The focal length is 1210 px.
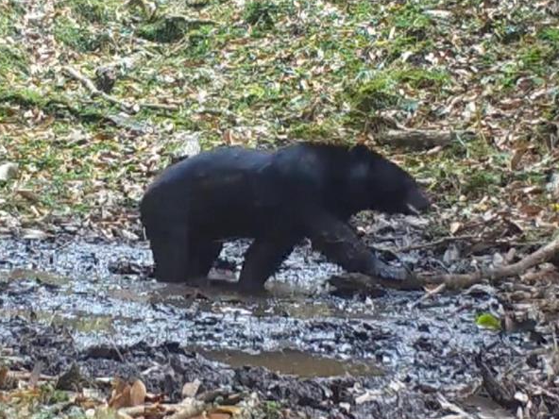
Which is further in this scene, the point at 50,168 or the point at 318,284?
the point at 50,168

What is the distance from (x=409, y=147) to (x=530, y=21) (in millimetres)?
2980

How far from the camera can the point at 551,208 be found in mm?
9844

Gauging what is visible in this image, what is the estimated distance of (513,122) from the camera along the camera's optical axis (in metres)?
12.2

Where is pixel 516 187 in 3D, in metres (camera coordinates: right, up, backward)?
(2.08, 0.19, -10.63)

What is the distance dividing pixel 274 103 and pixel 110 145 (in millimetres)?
2311

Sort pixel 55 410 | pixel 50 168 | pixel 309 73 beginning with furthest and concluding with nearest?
pixel 309 73 > pixel 50 168 > pixel 55 410

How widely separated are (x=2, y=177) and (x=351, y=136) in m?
3.70

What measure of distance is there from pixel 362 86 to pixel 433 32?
1.66m

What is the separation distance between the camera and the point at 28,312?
7.26m

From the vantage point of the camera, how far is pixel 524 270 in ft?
27.5

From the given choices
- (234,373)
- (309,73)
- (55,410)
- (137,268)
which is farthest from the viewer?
(309,73)

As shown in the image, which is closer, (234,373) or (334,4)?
(234,373)

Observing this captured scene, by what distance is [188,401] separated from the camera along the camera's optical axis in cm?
476

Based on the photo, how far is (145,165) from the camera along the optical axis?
12.5 m

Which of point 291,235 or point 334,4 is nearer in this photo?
point 291,235

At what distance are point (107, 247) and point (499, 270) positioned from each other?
3.42m

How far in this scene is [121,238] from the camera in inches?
412

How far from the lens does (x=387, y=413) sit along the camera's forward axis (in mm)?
5064

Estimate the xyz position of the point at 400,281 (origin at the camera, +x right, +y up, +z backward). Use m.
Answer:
(0.85, -0.51, -8.51)

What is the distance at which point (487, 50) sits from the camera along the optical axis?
554 inches

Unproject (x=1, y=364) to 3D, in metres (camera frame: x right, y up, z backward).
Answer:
(-1.20, -0.67, -5.20)

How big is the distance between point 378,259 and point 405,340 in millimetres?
2012
